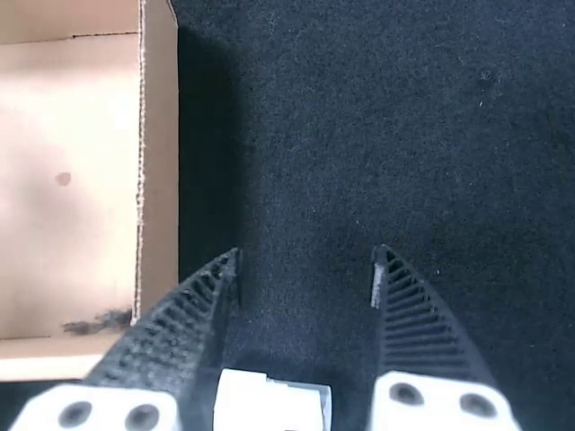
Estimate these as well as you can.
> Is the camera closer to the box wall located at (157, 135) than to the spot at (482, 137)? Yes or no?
Yes.
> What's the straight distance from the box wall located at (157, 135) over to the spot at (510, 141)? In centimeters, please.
Roughly 14.6 cm.
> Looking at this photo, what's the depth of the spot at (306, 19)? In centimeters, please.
Roughly 19.5 cm.
